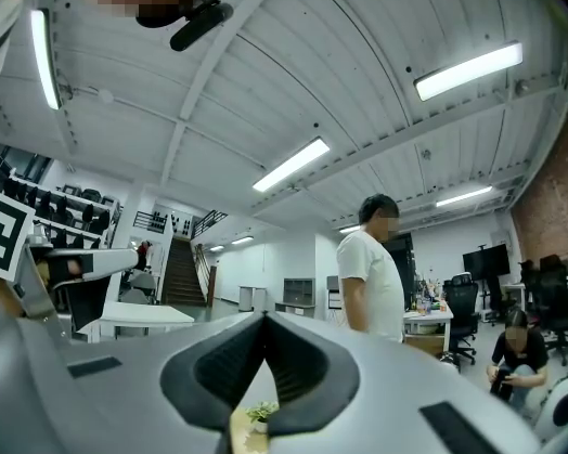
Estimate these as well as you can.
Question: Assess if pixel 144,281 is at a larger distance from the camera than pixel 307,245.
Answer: nope

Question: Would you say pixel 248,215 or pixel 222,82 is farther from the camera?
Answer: pixel 248,215

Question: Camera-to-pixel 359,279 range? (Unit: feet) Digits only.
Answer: 2.3

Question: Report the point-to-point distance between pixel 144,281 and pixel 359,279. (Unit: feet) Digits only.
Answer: 10.8

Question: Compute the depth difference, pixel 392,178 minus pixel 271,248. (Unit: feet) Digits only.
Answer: -7.3

